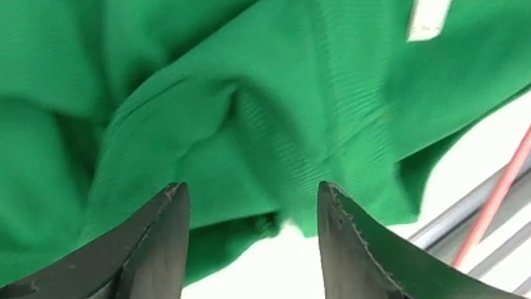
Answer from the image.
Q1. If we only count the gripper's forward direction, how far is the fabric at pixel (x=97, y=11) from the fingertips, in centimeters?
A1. Approximately 4.2 centimetres.

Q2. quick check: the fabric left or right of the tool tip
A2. That's left.

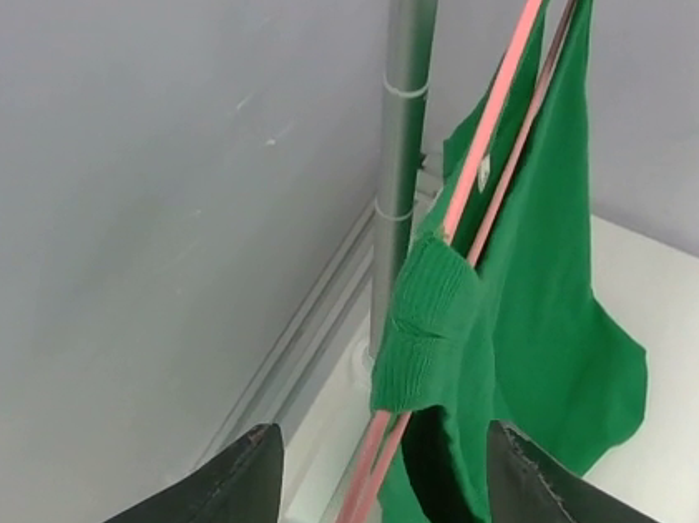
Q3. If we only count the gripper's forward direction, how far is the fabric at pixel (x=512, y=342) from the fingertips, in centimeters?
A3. Approximately 26.5 centimetres.

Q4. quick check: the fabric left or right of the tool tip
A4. That's right.

